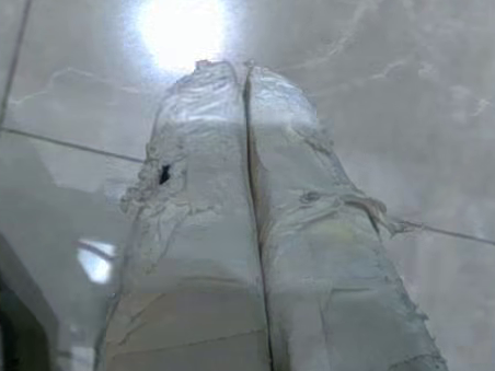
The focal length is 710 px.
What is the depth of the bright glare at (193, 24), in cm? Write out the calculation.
Actual size ≈ 8.7 cm
Endpoints: (140, 35), (225, 18)
Size in pixels = √((225 − 140)² + (35 − 18)²) = 87 px
Distance from the camera = focal length × actual size ÷ size in pixels = 710 × 8.7 ÷ 87 = 71.0 cm
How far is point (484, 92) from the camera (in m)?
0.713
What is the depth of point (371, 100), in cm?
71.3
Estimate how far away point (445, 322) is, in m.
0.720
